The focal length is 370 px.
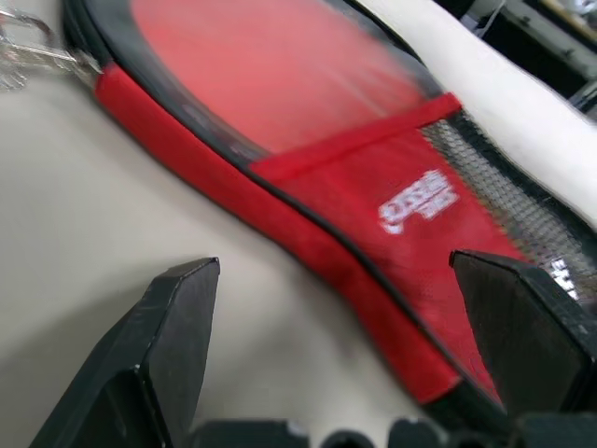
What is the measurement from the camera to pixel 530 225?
18.4 centimetres

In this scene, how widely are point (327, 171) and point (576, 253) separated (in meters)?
0.143

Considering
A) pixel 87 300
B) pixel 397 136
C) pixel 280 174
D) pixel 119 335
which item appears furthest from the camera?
pixel 397 136

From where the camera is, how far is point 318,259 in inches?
4.78

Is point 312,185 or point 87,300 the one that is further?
point 312,185

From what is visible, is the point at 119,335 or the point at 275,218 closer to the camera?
the point at 119,335

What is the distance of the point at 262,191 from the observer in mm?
118

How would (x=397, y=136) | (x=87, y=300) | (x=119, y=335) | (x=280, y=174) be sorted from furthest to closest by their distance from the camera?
1. (x=397, y=136)
2. (x=280, y=174)
3. (x=87, y=300)
4. (x=119, y=335)

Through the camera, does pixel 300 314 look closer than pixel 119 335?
No

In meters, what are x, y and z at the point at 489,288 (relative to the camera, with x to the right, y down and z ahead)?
(0.045, 0.015, 0.087)

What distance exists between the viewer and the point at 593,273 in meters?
0.181

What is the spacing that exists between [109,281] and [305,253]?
58mm

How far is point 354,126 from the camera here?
175 millimetres

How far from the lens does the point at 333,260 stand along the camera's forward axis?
0.120 metres

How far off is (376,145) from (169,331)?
12.5cm

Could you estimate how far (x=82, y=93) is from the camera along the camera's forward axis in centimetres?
11.9

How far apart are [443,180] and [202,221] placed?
0.375 ft

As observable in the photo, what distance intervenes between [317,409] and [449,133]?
0.535 feet

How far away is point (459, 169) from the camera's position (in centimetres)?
18.5

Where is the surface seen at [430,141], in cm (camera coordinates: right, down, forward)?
(6.7, -4.3, 18.7)

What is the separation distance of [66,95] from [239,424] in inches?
4.51

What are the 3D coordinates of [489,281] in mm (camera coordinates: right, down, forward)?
(45, 13, 87)

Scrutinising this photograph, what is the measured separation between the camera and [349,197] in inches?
5.30
